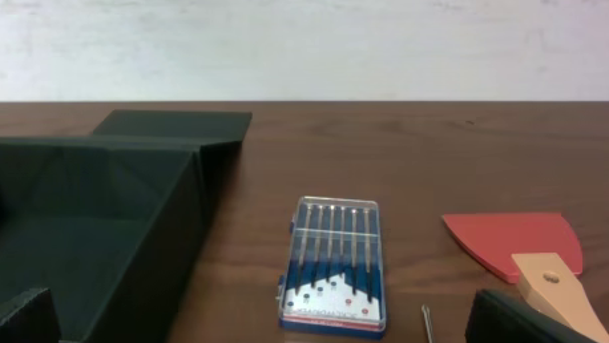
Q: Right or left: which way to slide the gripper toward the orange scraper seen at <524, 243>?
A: Right.
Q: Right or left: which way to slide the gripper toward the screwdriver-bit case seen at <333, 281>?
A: Right.
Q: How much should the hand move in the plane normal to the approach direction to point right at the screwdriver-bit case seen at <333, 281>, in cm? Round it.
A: Right: 5 cm and down: 13 cm.
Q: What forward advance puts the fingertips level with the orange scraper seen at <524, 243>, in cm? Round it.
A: 20 cm.
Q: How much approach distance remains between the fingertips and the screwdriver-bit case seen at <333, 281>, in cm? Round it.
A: 18 cm.
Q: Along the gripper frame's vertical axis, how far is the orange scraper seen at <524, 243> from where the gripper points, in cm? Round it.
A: Down: 12 cm.
